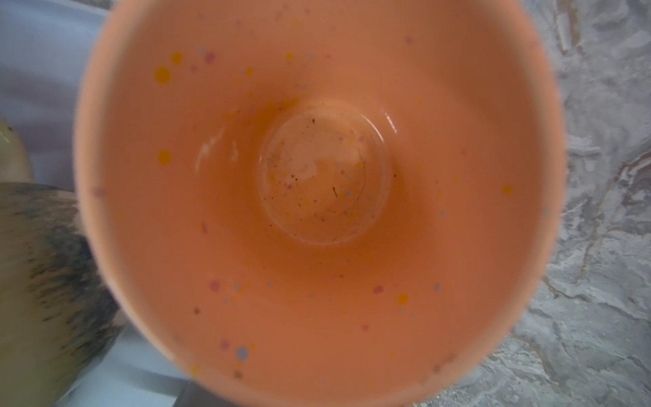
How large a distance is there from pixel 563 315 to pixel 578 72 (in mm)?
153

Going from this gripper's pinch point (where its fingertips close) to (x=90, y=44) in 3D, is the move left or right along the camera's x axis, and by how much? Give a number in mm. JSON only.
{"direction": "left", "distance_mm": 136}

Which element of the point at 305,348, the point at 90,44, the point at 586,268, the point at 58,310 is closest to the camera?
the point at 305,348

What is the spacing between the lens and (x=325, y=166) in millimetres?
123

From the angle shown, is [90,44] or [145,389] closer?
[90,44]

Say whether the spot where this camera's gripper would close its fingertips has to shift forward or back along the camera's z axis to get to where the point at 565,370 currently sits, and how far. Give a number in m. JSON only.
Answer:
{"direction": "forward", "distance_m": 0.075}

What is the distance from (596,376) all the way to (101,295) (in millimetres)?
321

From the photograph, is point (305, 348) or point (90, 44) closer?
point (305, 348)

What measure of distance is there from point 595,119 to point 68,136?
328mm

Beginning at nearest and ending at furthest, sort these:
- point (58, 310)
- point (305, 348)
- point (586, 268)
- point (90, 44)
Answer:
point (305, 348) < point (58, 310) < point (90, 44) < point (586, 268)

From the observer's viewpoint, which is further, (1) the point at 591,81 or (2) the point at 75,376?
(1) the point at 591,81

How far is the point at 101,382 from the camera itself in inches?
6.38

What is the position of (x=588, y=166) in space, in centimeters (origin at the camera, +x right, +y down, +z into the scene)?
(17.1, -2.0, 14.9)

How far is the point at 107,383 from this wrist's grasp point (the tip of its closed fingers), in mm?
184

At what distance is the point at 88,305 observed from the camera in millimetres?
96

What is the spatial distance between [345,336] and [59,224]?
0.412 ft

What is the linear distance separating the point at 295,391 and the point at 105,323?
0.356ft

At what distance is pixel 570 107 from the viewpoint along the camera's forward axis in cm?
14.3

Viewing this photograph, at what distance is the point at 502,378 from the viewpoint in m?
0.170

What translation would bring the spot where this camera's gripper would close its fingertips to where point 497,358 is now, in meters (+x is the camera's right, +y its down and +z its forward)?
(0.125, 0.058, 0.073)

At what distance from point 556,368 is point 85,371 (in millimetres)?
291

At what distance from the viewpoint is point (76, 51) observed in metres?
0.131

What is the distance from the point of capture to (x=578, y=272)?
159 mm

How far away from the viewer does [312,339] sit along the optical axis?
0.207 feet

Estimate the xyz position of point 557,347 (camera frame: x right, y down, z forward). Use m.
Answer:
(0.170, 0.101, 0.167)

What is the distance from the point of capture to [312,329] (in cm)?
6.6

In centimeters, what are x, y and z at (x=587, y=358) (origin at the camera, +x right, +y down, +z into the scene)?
(19.3, 11.0, 16.8)
